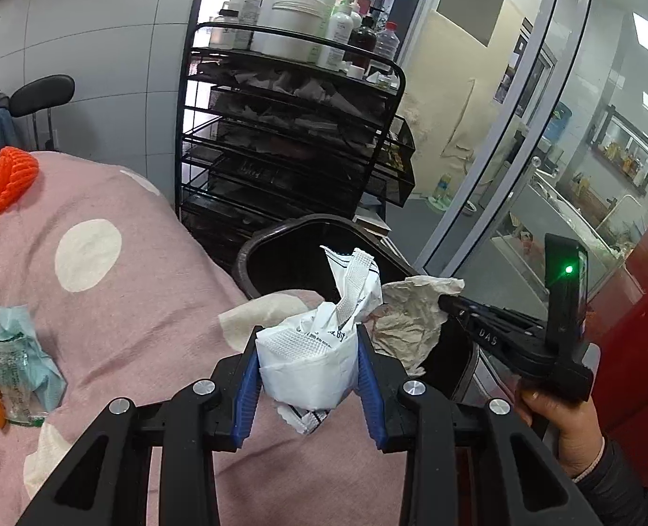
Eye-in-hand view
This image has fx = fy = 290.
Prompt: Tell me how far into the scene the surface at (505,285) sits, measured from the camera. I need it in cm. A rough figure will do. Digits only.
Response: 101

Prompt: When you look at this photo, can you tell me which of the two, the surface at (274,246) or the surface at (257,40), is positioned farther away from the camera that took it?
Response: surface at (257,40)

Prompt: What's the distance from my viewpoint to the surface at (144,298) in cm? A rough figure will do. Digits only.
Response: 17

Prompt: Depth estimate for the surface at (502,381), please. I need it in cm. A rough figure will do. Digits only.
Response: 96

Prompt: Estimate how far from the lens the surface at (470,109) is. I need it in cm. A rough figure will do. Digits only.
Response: 159

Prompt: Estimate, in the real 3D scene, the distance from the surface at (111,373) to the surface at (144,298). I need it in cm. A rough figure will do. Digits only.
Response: 6

